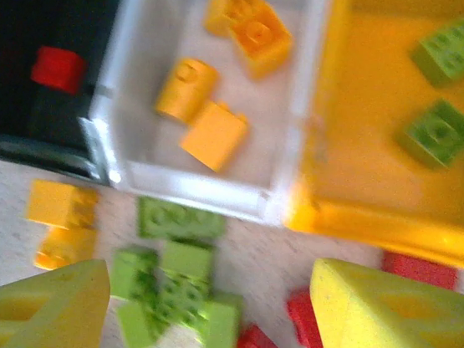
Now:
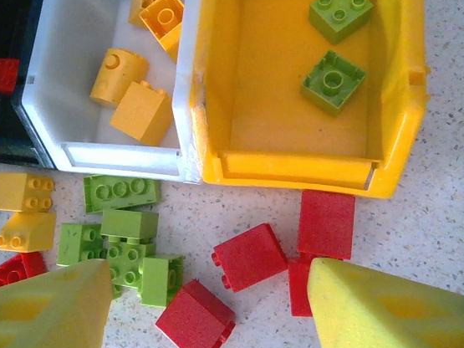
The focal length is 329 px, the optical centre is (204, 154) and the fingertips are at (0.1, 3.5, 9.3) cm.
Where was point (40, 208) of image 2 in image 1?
[83, 223]
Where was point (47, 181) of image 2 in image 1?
[92, 194]
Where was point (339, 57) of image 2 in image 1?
[453, 108]
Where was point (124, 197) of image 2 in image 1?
[182, 224]
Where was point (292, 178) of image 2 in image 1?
[389, 238]
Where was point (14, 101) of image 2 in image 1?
[80, 112]
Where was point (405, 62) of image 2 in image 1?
out of view
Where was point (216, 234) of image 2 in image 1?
[282, 278]
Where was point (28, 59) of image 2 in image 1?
[98, 64]
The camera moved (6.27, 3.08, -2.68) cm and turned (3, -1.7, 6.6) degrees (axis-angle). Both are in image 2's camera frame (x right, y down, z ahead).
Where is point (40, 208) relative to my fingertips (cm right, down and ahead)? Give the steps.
Same point in image 1: (83, 223)
Lens distortion: small
Corrected for the turn = (83, 223) rotated by (-3, 1.7, -6.6) degrees = (102, 253)
Parallax in x = 102 − 40 = 62 px
Pixels from centre = 102 − 204 = -102 px
Depth = (focal length × move right − pixels from centre × move ahead) ÷ parallax = (329 × 6.27 − (-102) × (-2.68)) ÷ 62 = (2062.83 − 273.36) ÷ 62 = 1789.47 ÷ 62 = 28.9 cm
Right of the camera ≈ -14.6 cm
Down from the camera ≈ 4.8 cm
From the fingertips = (right, down, depth) − fingertips = (-14.6, 4.8, 28.9) − (0.1, 3.5, 9.3) = (-14.7, 1.3, 19.6) cm
Would the fingertips close on that exact spot? no
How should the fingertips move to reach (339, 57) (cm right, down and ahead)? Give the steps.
Same point in image 1: (453, 108)
Lens distortion: small
Corrected for the turn = (453, 108) rotated by (-3, 1.7, -6.6) degrees = (460, 95)
Parallax in x = 460 − 339 = 121 px
Pixels from centre = 460 − 204 = 256 px
Depth = (focal length × move right − pixels from centre × move ahead) ÷ parallax = (329 × 6.27 − 256 × (-2.68)) ÷ 121 = (2062.83 − (-686.08)) ÷ 121 = 2748.91 ÷ 121 = 22.7 cm
Right of the camera = (x − centre x) × depth ÷ focal length = (339 − 204) × 22.7 ÷ 329 = 9.3 cm
Down from the camera = (y − centre y) × depth ÷ focal length = (57 − 154) × 22.7 ÷ 329 = -6.7 cm
From the fingertips = (right, down, depth) − fingertips = (9.3, -6.7, 22.7) − (0.1, 3.5, 9.3) = (9.2, -10.2, 13.4) cm
Would the fingertips close on that exact spot? no
